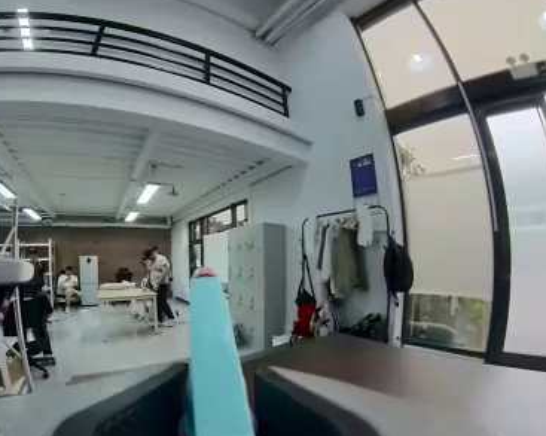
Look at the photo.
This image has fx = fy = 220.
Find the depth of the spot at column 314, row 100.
About 299.2 centimetres
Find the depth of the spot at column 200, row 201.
About 502.4 centimetres
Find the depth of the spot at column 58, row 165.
About 244.5 centimetres
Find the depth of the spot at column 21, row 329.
About 108.0 centimetres
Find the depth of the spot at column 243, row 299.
About 306.9 centimetres
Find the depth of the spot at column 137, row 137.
About 237.9 centimetres
